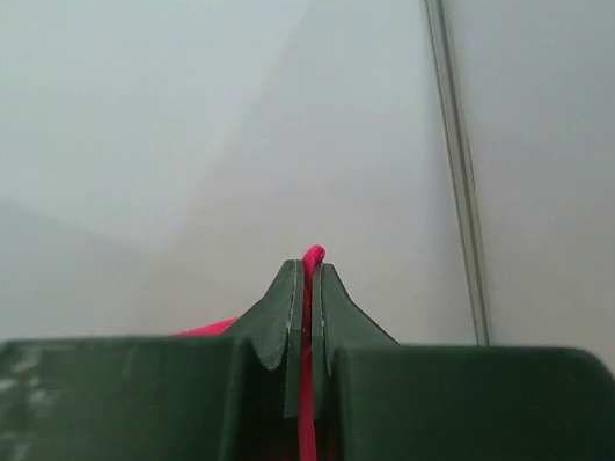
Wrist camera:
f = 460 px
distance camera the point at <543, 166>
Answer in a sentence.
The depth of the point at <543, 166> is 54.1 centimeters.

the depth at the point at <607, 174>? Answer in a sentence.
The depth at the point at <607, 174> is 42.9 centimeters.

Distance of the point at <299, 57> from the lens? Answer in a sentence.
The picture puts the point at <299, 57> at a depth of 72.5 centimeters.

What is the direct line distance between the point at <607, 174> and the point at <207, 191>? Answer in a sentence.
The segment joining the point at <607, 174> and the point at <207, 191> has a length of 59.1 centimeters.

Tell me the distance from the camera to the point at <462, 152>. Answer in a sentence.
The point at <462, 152> is at a depth of 78.5 centimeters.

What is the distance between the camera and the point at <276, 187>? Answer in a sentence.
The point at <276, 187> has a depth from the camera of 80.0 centimeters.

